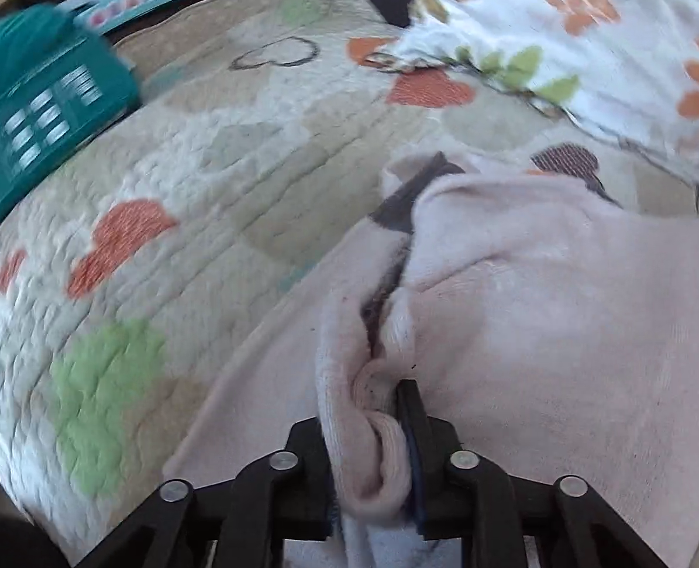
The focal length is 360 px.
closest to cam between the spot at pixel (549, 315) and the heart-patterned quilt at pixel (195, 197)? spot at pixel (549, 315)
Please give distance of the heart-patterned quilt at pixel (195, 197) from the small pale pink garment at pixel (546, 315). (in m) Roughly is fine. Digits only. 0.24
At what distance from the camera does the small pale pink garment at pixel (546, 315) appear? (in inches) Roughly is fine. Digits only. 6
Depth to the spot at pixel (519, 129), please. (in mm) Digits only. 286
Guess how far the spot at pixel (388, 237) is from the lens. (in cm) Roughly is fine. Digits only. 18
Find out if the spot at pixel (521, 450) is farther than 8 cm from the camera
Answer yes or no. yes
